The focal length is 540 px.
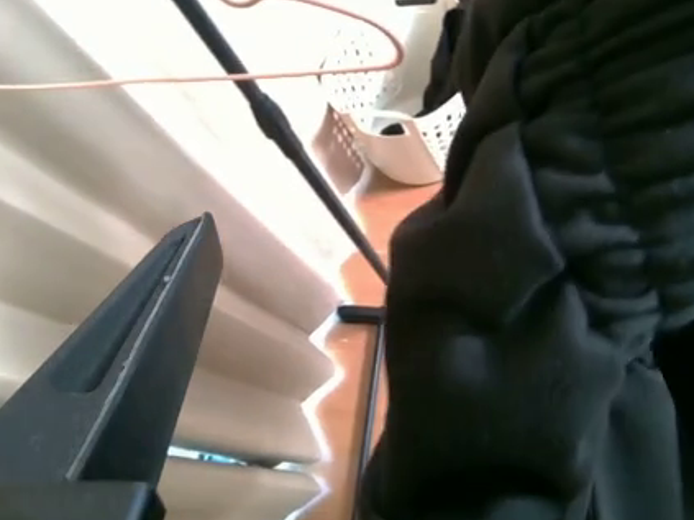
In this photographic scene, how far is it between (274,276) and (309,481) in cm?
47.2

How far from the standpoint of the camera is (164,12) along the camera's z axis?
770 mm

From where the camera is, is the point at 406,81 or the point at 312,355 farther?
the point at 406,81

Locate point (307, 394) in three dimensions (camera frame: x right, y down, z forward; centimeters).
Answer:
(-9.2, 32.6, 130.9)

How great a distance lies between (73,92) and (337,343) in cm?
91.1

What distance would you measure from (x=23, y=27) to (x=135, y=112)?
15.4 centimetres

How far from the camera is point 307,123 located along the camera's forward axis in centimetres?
121.4

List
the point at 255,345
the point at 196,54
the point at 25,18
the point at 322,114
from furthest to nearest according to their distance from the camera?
the point at 322,114, the point at 255,345, the point at 196,54, the point at 25,18

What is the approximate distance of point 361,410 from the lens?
1.292m

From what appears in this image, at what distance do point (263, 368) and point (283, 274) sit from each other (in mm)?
194

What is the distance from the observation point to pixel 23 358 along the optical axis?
1.941 feet

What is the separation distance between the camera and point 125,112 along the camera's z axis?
67.1 centimetres

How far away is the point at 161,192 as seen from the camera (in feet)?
2.603

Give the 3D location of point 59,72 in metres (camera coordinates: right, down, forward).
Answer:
(-0.307, -0.201, 0.591)

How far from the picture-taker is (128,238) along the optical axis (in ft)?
2.479

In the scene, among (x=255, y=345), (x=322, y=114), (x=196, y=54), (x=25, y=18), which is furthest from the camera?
(x=322, y=114)

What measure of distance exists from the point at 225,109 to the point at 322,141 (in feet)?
1.254

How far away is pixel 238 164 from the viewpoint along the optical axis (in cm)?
102.8

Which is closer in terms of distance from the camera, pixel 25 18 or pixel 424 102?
pixel 25 18

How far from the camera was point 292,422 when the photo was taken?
1.203 meters

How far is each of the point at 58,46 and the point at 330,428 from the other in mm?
996

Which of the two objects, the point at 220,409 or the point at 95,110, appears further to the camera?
the point at 220,409

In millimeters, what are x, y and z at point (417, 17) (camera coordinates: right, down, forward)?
(184, -627, 1364)
